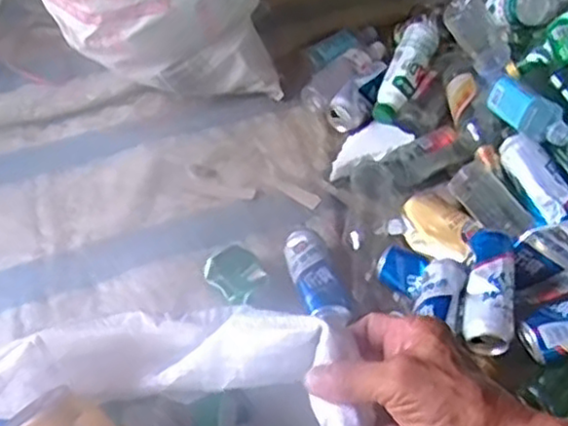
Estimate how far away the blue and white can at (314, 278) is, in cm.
106.6
